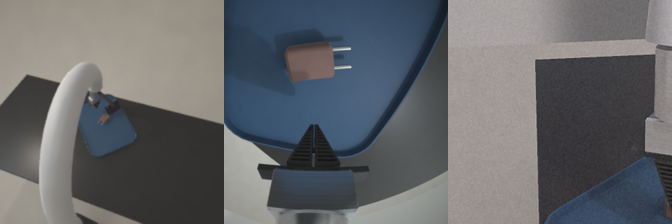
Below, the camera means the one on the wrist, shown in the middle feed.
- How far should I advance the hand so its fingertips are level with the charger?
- 1.3 centimetres along the approach axis.
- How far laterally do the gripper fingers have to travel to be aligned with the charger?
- 0.1 centimetres left or so.
